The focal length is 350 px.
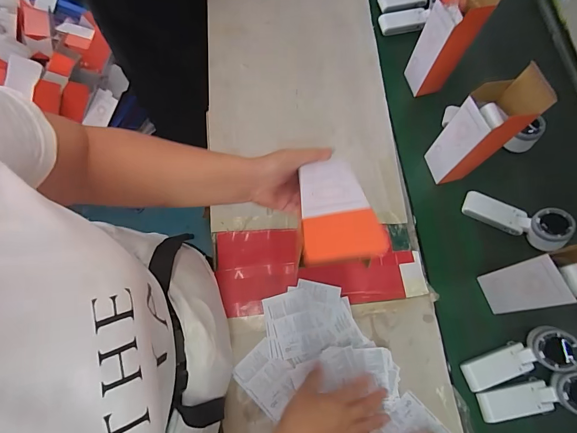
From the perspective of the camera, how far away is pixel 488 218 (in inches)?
24.07

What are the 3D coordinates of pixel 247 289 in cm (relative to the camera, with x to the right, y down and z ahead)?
(-6.6, 11.7, 56.1)

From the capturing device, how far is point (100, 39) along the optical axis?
3.409ft

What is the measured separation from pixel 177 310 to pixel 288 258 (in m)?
0.249

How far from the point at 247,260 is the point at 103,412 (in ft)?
1.274

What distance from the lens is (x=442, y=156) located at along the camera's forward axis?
0.611 meters

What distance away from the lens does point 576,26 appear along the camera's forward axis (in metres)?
0.721

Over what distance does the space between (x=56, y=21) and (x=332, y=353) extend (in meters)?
1.342

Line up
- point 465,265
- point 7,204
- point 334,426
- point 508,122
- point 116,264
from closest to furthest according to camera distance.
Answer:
point 7,204
point 116,264
point 334,426
point 508,122
point 465,265

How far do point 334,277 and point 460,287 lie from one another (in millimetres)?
280

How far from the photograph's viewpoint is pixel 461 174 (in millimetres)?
612

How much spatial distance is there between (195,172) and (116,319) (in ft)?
0.640

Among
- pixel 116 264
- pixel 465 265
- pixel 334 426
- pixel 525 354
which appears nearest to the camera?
pixel 116 264

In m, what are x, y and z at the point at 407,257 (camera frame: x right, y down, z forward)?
(0.199, 0.069, 0.585)

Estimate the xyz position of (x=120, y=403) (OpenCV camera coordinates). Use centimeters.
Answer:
(-9.7, 10.8, 20.2)

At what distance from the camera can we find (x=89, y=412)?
189mm

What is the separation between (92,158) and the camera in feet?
1.145

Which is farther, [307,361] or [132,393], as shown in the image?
[307,361]

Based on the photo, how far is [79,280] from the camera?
7.94 inches

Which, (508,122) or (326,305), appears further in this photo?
(326,305)

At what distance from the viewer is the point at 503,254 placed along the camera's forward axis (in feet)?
2.095

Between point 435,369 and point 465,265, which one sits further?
point 465,265

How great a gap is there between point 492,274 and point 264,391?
0.393 m
